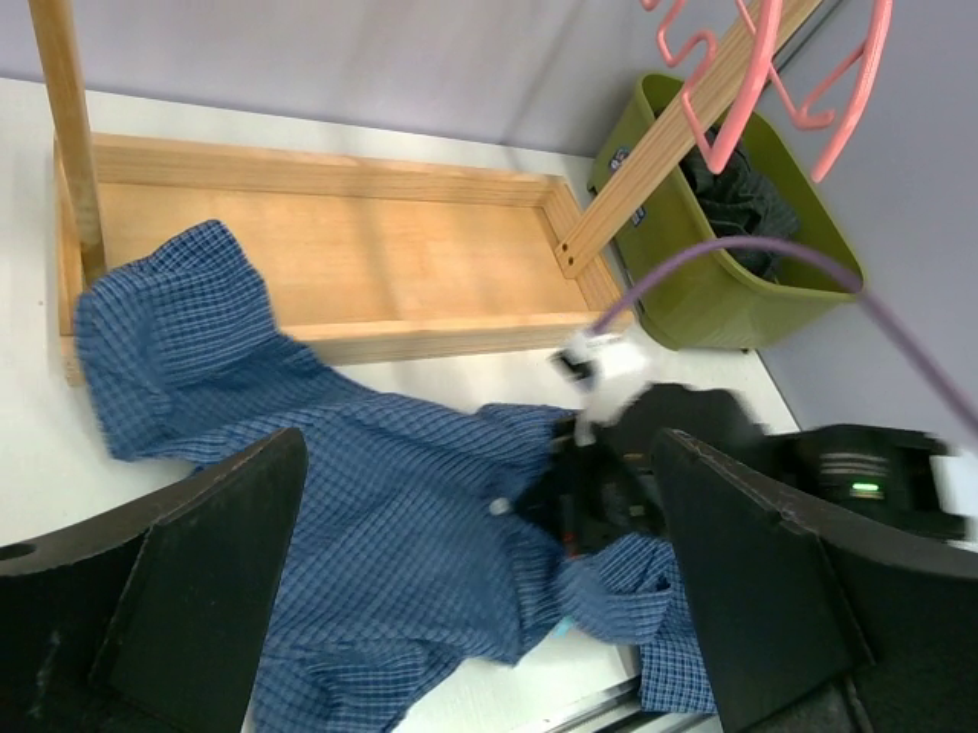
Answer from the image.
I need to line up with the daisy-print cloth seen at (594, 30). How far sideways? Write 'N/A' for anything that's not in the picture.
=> N/A
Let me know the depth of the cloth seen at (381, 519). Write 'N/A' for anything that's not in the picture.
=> Close to 433 mm.
